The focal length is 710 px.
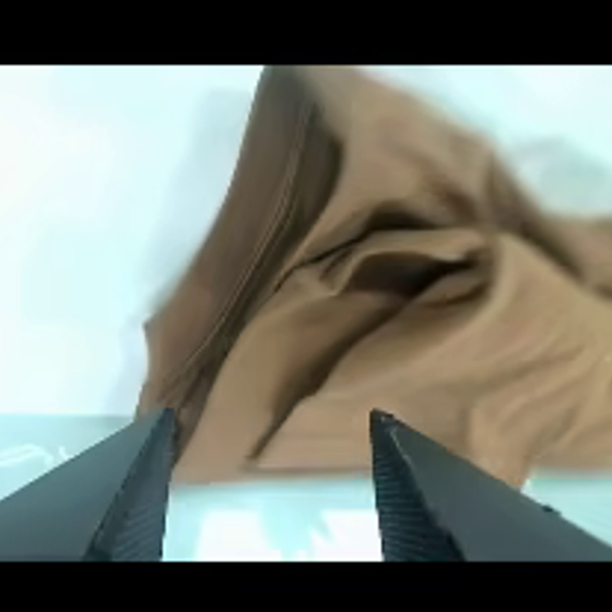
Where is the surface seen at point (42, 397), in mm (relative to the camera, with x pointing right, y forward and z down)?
(-110, 292, 38)

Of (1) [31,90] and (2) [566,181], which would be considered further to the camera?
(2) [566,181]

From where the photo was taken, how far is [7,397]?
0.939ft

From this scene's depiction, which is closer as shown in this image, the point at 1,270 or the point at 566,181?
the point at 1,270

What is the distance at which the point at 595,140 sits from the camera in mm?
371

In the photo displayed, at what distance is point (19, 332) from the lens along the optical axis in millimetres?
281

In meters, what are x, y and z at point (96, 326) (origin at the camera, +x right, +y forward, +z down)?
(-0.087, 0.293, 0.009)

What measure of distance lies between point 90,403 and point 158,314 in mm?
49

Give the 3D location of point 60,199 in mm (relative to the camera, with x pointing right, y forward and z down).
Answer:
(-94, 271, -41)

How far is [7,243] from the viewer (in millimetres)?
268

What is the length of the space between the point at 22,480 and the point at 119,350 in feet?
0.230

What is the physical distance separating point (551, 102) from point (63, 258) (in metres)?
0.240

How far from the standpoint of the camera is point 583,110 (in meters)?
0.361

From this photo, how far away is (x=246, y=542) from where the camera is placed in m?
0.359

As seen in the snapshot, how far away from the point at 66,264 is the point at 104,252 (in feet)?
0.052

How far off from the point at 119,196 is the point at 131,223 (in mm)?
12

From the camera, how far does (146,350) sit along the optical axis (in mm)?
306

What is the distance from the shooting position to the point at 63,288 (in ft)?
0.927

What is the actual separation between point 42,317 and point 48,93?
0.286 ft

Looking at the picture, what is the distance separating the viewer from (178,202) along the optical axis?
0.291 metres
